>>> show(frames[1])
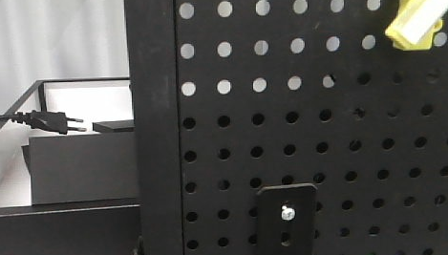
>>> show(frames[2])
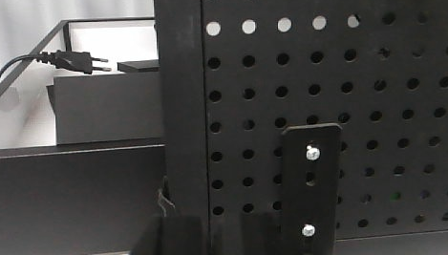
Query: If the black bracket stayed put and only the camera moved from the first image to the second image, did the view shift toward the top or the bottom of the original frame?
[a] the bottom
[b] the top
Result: [a]
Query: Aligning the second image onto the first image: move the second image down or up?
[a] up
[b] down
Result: [b]
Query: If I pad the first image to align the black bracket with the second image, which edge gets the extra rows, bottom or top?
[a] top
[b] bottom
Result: [b]
